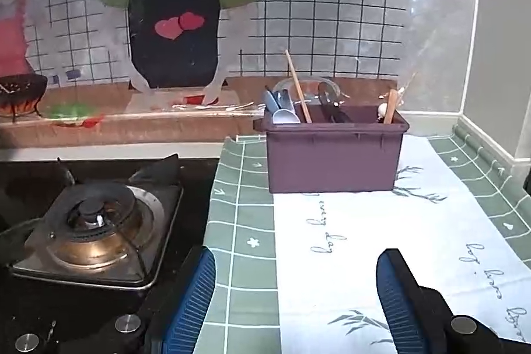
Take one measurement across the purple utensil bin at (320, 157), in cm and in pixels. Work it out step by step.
True span ≈ 18.2 cm
Edges: (266, 149), (400, 147)
Span in pixels = sqrt((400 - 266)^2 + (149 - 147)^2) = 134 px
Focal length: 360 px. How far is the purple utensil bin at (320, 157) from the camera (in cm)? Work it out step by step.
Distance from the camera = focal length * true span / span in pixels = 360 * 18.2 / 134 = 48.9 cm
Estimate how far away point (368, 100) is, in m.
0.65
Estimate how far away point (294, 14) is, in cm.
56.8
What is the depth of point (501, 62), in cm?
52.0
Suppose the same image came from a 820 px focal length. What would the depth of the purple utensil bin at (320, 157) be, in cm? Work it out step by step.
Distance from the camera = focal length * true span / span in pixels = 820 * 18.2 / 134 = 111.4 cm
